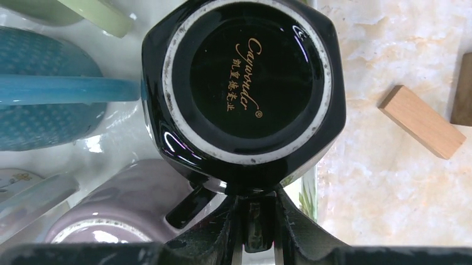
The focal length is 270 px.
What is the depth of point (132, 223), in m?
0.151
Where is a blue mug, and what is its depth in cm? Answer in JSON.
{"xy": [56, 91], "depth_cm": 14.5}
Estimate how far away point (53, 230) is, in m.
0.152
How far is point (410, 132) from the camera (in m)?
0.234
